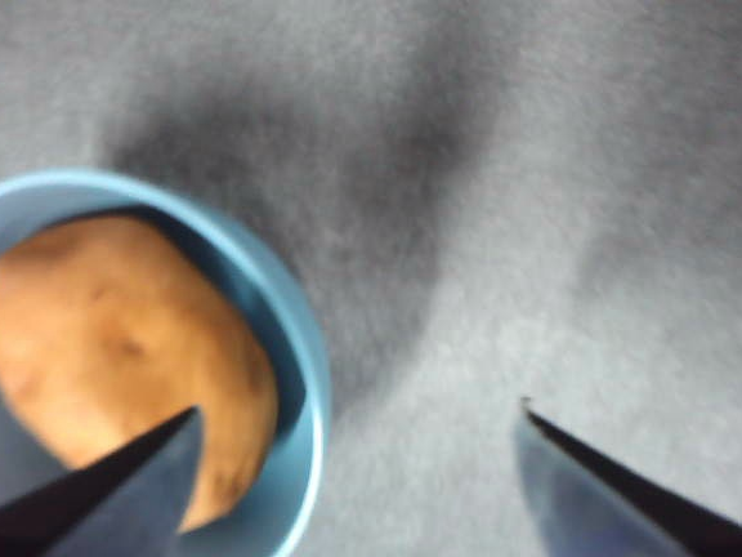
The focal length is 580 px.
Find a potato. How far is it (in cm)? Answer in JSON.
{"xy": [111, 335], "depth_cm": 14.5}
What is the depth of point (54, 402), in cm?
14.4
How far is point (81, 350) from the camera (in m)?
0.143
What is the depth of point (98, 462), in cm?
9.9
